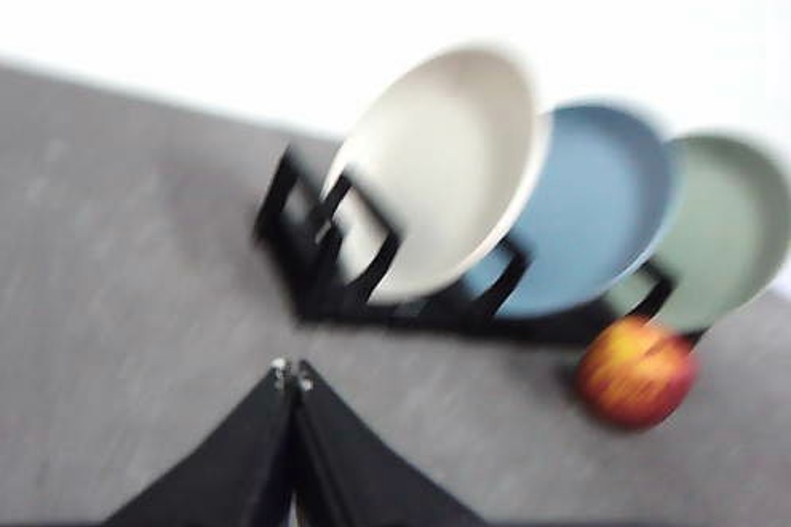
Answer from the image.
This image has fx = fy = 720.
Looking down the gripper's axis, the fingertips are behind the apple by 32.5cm.
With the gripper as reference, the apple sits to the right.
